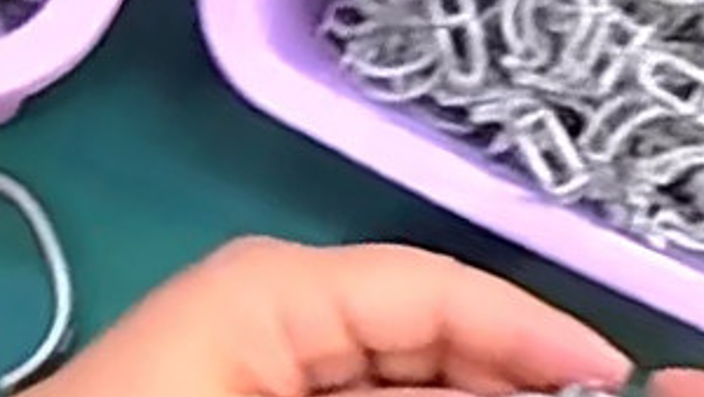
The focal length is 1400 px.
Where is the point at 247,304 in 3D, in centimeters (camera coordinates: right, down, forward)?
(-2.0, 2.1, 27.2)

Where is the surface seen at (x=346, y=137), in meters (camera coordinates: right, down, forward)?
(-0.001, -0.015, 0.340)

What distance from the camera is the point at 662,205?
0.34 meters

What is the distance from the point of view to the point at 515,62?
339 mm

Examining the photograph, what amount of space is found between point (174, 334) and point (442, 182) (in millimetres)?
96

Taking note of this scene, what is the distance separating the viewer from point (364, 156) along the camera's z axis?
340mm

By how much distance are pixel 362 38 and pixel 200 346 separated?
0.12 meters

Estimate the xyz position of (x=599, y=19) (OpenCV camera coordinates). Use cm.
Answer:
(5.8, -4.2, 33.3)

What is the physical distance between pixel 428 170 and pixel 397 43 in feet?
0.14

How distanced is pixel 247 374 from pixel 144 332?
2.2 centimetres

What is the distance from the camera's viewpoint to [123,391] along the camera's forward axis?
0.27m

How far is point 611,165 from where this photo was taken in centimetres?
33.1

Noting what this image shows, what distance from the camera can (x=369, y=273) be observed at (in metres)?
0.28

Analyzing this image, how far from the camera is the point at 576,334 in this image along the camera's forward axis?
10.88 inches

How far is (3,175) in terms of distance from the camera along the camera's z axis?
37.3 cm

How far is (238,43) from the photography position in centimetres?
34.1

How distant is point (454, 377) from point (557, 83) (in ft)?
0.27
